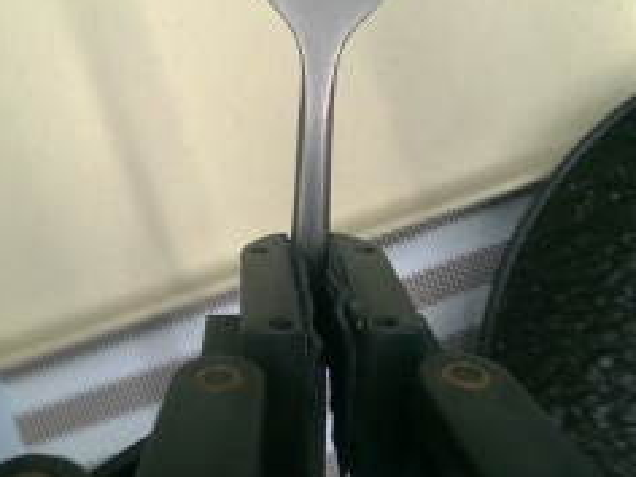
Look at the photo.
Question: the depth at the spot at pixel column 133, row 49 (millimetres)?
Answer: 186 millimetres

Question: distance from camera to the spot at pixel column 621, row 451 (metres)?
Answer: 0.189 metres

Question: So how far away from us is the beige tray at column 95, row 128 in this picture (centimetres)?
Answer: 18.5 centimetres

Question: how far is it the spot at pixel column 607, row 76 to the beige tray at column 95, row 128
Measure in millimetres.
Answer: 166 millimetres

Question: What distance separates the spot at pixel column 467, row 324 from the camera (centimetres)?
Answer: 19.9 centimetres

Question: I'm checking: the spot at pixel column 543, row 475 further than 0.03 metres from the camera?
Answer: yes

